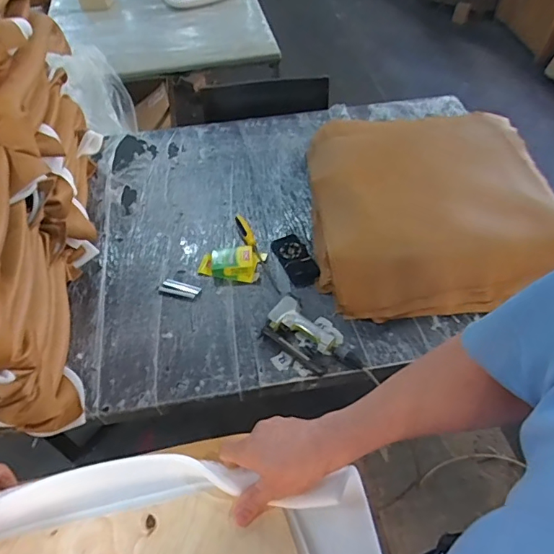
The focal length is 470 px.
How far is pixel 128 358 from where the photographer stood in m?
1.105

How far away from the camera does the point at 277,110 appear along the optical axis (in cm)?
176.9

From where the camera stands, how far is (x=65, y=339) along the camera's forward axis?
113.1 cm

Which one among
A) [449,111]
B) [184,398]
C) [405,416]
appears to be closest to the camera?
[405,416]

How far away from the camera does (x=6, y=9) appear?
112.1cm

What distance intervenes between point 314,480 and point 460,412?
16.7 centimetres

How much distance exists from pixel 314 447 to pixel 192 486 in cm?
17.0

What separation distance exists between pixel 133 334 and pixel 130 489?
2.044ft

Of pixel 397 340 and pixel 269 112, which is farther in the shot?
pixel 269 112

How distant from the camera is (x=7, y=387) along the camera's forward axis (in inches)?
32.53

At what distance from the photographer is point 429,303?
1144 millimetres

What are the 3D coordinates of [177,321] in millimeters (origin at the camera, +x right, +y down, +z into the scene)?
(-247, 111, 1168)

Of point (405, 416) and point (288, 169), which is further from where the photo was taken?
point (288, 169)

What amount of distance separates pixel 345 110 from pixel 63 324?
117.7 centimetres

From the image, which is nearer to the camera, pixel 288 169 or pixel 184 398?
pixel 184 398

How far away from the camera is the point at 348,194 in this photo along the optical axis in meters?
1.252

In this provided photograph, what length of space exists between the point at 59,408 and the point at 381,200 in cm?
90.9

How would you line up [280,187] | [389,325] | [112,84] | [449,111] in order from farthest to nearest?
[112,84] → [449,111] → [280,187] → [389,325]

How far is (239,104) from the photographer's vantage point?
1.761 m

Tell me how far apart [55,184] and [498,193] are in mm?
1121

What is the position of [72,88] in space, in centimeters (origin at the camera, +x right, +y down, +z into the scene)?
(-91.3, -84.2, 209.2)

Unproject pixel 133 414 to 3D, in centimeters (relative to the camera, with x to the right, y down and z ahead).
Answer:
(-32.4, 30.9, 105.4)

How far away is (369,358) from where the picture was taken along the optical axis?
109.0cm
